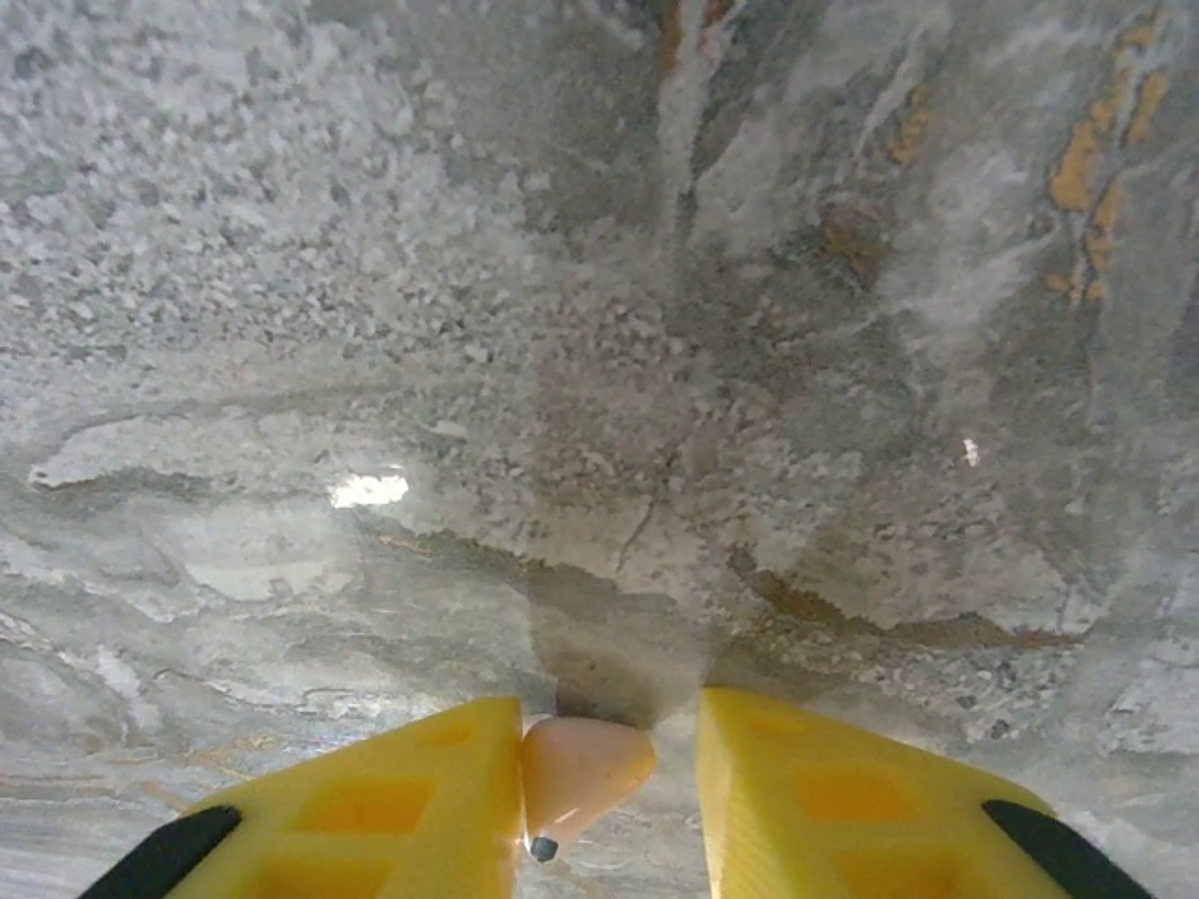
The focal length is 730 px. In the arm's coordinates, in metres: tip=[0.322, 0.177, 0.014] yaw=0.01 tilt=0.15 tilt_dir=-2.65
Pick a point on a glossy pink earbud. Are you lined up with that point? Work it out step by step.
Glossy pink earbud: pixel (583, 776)
Going straight down, the gripper lands at: (610, 727)
Gap right in the picture ≈ -0.003 m
Gap up in the picture ≈ -0.002 m
Picture right, in the arm's axes = (cos(yaw), sin(yaw)) = (cos(0.01), sin(0.01)) = (1.000, 0.010)
Picture up, in the arm's axes = (-sin(yaw), cos(yaw)) = (-0.010, 1.000)
Move = gap right × picture right + gap up × picture up = -0.003 × (1.000, 0.010) + (-0.002) × (-0.010, 1.000) = (-0.003, -0.002) m
Target = tip + move = (0.322, 0.177) + (-0.003, -0.002) = (0.319, 0.175) m
Distance to move = √((-0.003)² + (-0.002)²) = 0.004 m
Lined up (within 0.02 m)? 0.004 < 0.02, so yes
